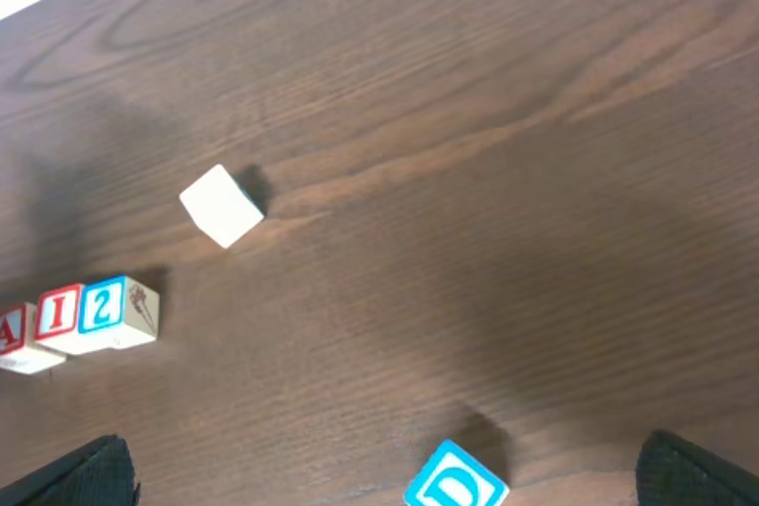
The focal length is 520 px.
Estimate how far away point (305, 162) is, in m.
0.320
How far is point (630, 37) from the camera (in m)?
0.290
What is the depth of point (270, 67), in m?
0.361
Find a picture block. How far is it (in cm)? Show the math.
Position in the image: (15, 351)
Endpoints: (4, 314), (30, 372)
Apparent size = √((30 - 4)² + (372 - 314)²) = 64 px
True size ≈ 3.8 cm
Depth = focal length × true size / apparent size = 520 × 3.8 / 64 = 30.9 cm
